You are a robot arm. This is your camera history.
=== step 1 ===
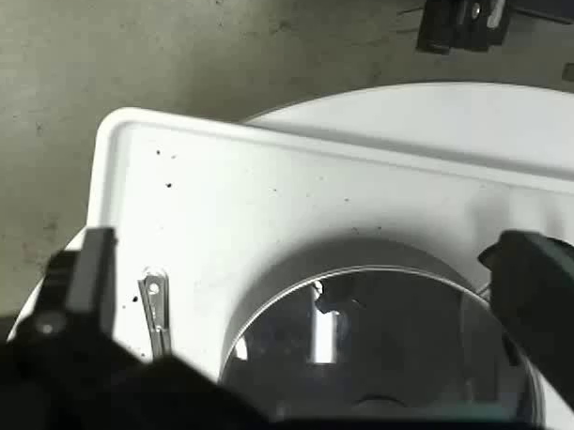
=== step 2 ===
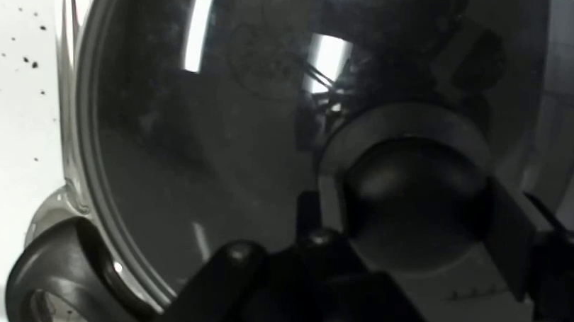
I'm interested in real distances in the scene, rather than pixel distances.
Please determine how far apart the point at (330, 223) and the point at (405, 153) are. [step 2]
3.9 centimetres.
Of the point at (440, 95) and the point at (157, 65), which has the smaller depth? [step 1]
The point at (440, 95).
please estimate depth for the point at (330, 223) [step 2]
13.7 centimetres.
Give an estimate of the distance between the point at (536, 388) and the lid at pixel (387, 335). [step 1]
12.0 centimetres.
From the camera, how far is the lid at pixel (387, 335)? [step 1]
63.5 centimetres.
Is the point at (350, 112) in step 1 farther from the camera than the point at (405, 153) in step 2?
Yep.
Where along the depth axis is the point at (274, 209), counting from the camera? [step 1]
66.1 centimetres.
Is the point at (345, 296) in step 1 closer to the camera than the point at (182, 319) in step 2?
Nope.
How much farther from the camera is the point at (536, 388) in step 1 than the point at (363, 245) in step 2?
44.0 centimetres.
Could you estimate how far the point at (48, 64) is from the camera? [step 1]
155.2 centimetres.
